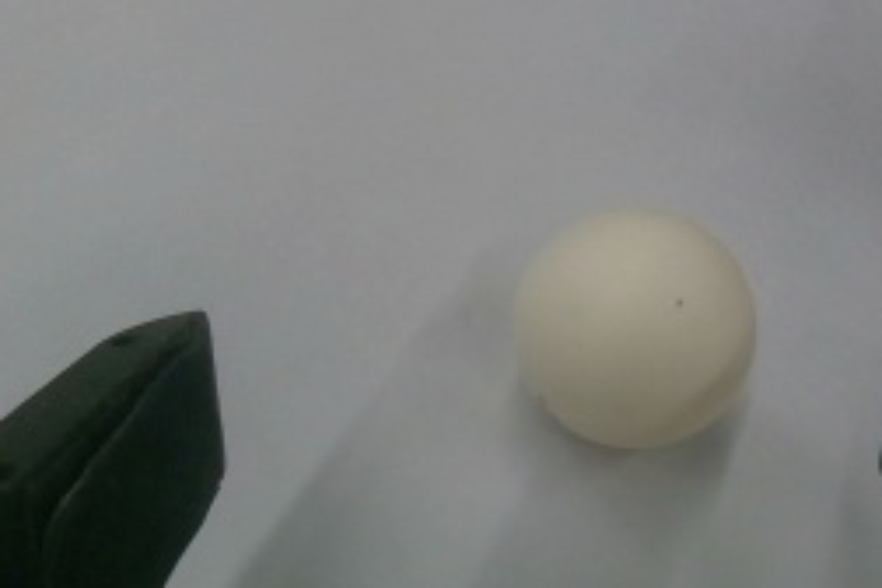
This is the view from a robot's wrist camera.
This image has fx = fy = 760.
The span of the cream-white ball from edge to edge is 3.7cm.
